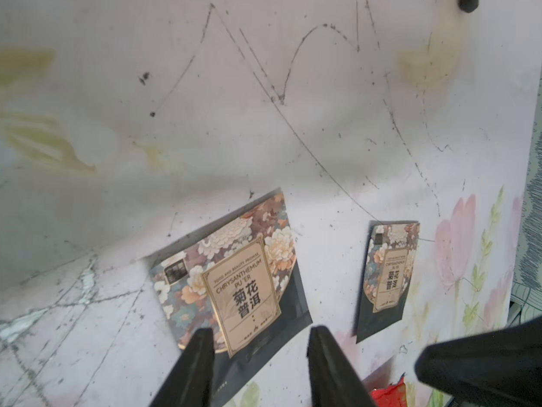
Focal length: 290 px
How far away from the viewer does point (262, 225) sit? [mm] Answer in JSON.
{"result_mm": 163}
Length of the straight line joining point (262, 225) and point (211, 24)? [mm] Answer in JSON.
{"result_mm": 97}
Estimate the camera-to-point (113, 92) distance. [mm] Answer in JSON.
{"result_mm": 107}
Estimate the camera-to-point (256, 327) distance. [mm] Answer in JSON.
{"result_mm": 175}
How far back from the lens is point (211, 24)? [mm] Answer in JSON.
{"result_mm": 124}
